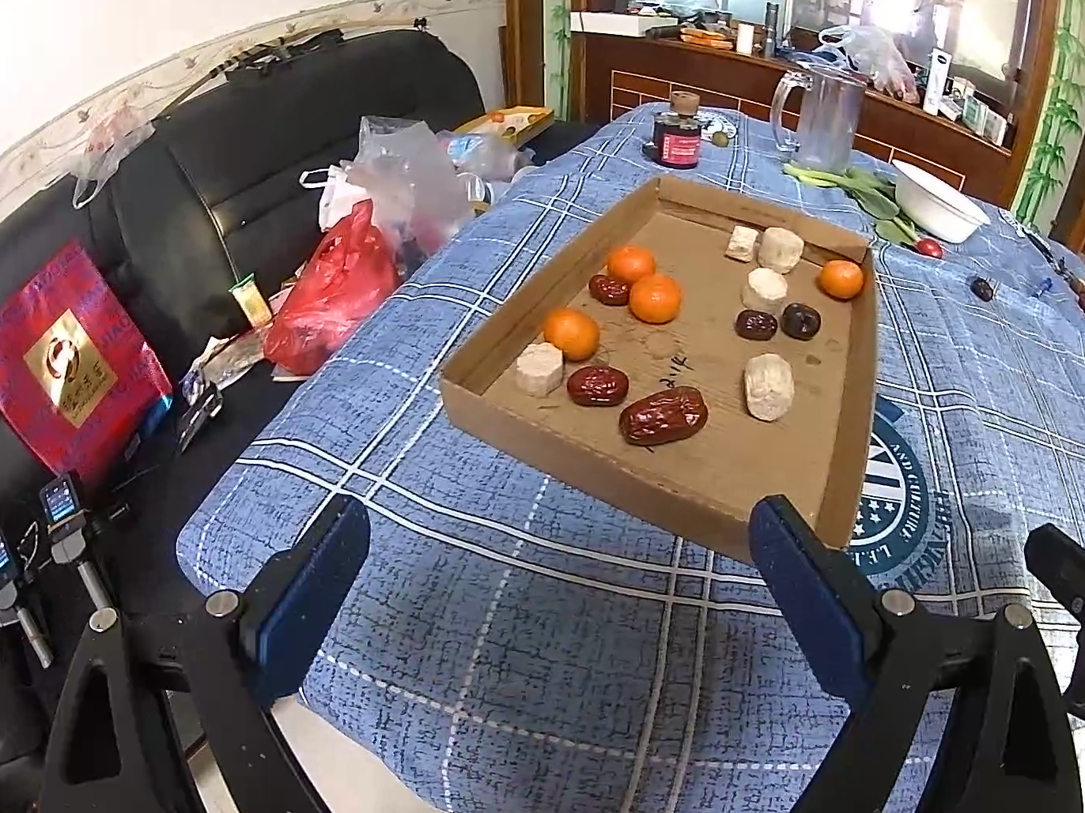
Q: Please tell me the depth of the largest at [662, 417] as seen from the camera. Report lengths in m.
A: 0.233 meters
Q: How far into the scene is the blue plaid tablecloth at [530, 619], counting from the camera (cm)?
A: 17.3 centimeters
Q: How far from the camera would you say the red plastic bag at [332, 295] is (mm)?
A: 649 millimeters
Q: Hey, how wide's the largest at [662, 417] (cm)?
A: 2.7 centimeters
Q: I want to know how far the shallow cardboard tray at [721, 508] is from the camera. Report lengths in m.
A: 0.177 meters
